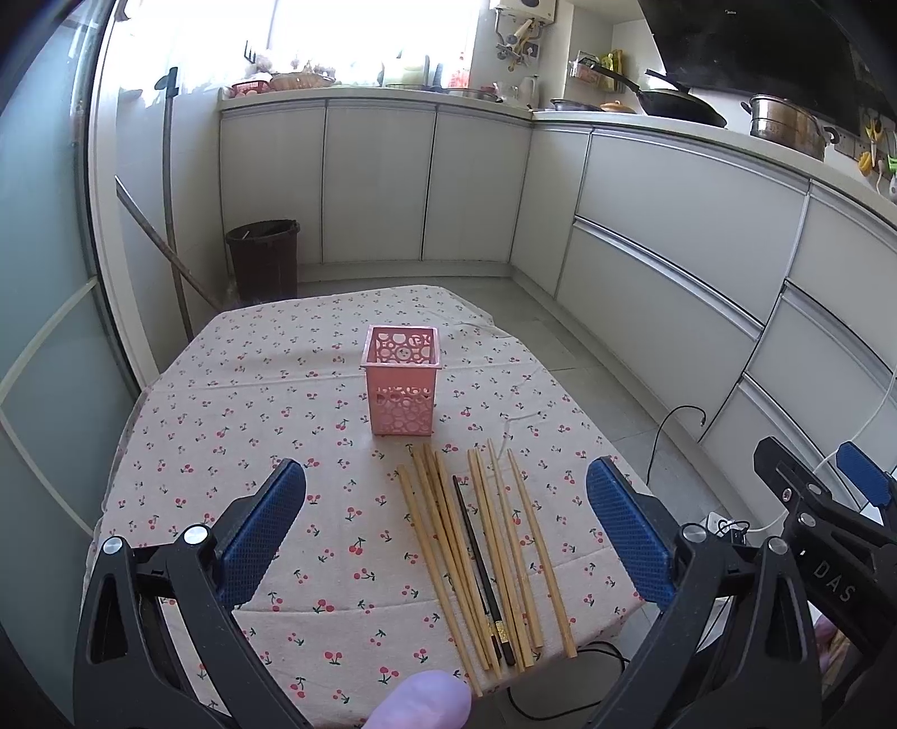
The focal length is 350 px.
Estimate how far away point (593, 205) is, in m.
0.916
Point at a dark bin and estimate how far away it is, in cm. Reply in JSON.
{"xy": [263, 261], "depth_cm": 90.4}
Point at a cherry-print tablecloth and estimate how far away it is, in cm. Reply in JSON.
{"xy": [223, 427], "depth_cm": 34.5}
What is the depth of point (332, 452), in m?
0.346
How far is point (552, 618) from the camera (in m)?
0.222
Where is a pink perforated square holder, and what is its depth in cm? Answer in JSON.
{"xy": [401, 388], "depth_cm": 33.6}
